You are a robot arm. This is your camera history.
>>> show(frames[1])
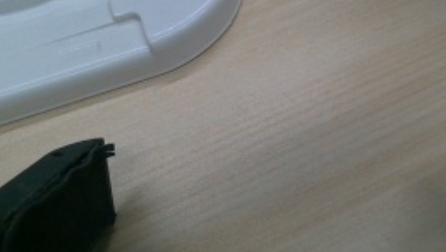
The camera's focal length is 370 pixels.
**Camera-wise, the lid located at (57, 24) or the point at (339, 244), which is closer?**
the point at (339, 244)

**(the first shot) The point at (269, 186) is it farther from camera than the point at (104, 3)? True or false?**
false

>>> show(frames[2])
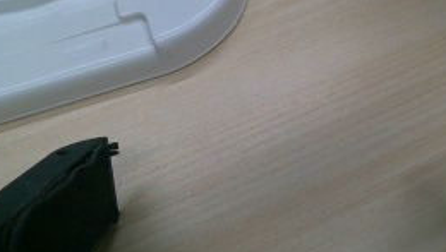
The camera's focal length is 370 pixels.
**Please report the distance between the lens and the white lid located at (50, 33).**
11.8 centimetres

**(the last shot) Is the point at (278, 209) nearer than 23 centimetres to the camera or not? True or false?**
true

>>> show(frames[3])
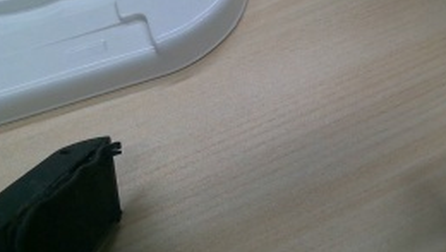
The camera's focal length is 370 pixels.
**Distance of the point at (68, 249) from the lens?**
7.0 centimetres

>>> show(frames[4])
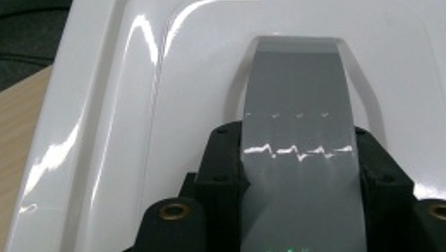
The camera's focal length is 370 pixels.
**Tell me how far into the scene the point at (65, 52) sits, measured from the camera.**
11.9 centimetres

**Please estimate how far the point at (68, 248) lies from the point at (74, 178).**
1.7 centimetres

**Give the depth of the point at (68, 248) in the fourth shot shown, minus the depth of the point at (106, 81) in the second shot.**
-2.2 centimetres

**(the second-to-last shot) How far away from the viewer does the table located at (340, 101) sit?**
11.0 centimetres

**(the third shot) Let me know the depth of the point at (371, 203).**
9.5 centimetres

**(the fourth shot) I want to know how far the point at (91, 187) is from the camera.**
10.2 centimetres

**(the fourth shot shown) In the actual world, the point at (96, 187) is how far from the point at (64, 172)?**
0.9 centimetres

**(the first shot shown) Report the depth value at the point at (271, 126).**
10.7 centimetres

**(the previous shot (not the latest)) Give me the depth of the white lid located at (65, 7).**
12.8 centimetres

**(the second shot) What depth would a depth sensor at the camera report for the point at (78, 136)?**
11.1 centimetres

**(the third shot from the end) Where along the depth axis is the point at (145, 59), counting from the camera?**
11.2 centimetres

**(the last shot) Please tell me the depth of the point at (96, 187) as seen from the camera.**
10.2 centimetres

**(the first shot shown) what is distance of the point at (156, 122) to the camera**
11.0 centimetres

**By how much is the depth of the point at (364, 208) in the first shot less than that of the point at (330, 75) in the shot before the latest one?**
2.1 centimetres

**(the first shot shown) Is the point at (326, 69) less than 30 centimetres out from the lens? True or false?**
true

